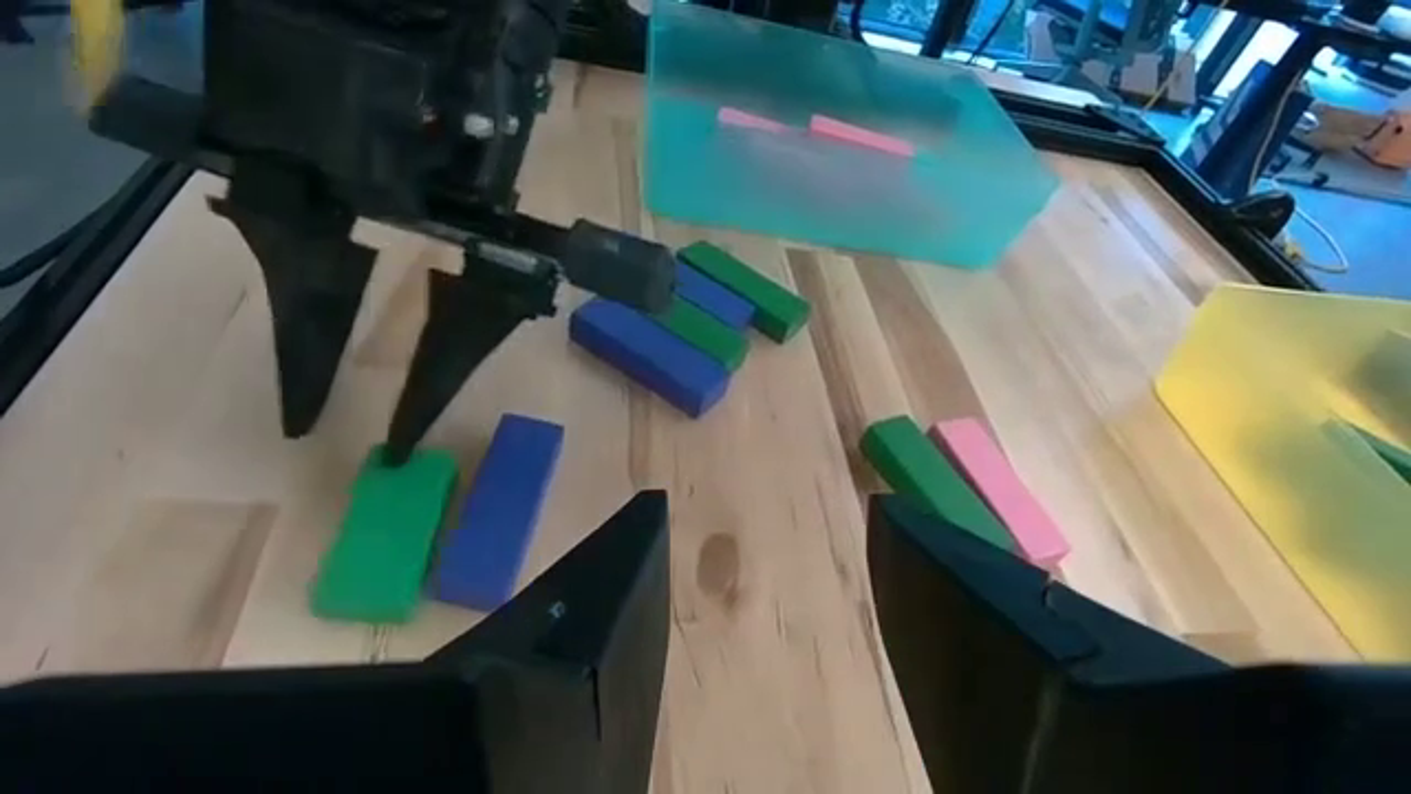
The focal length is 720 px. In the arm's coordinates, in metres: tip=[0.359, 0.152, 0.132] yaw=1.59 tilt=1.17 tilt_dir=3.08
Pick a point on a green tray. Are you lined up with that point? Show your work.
Green tray: pixel (838, 164)
Where the gripper would land, going straight down: below the image
Error right in the image ≈ 0.074 m
Error up in the image ≈ 0.318 m
Image right, in the arm's axes = (cos(yaw), sin(yaw)) = (cos(1.59), sin(1.59)) = (-0.019, 1.000)
Image up, in the arm's axes = (-sin(yaw), cos(yaw)) = (-1.000, -0.019)
Move = error right * image right + error up * image up = 0.074 * (-0.019, 1.000) + 0.318 * (-1.000, -0.019) = (-0.319, 0.068) m
Goal = tip + move = (0.359, 0.152) + (-0.319, 0.068) = (0.040, 0.220) m
Length of the move = sqrt((-0.319)^2 + 0.068^2) = 0.326 m
Lined up (within 0.02 m)? 0.326 >= 0.02, so no
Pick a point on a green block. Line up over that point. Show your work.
Green block: pixel (389, 530)
Where the gripper would land, going straight down: below the image
Error right in the image ≈ -0.096 m
Error up in the image ≈ 0.071 m
Image right, in the arm's axes = (cos(yaw), sin(yaw)) = (cos(1.59), sin(1.59)) = (-0.019, 1.000)
Image up, in the arm's axes = (-sin(yaw), cos(yaw)) = (-1.000, -0.019)
Move = error right * image right + error up * image up = -0.096 * (-0.019, 1.000) + 0.071 * (-1.000, -0.019) = (-0.069, -0.097) m
Goal = tip + move = (0.359, 0.152) + (-0.069, -0.097) = (0.290, 0.055) m
Length of the move = sqrt((-0.069)^2 + (-0.097)^2) = 0.119 m
Lined up before the move (within 0.02 m)? 0.119 >= 0.02, so no
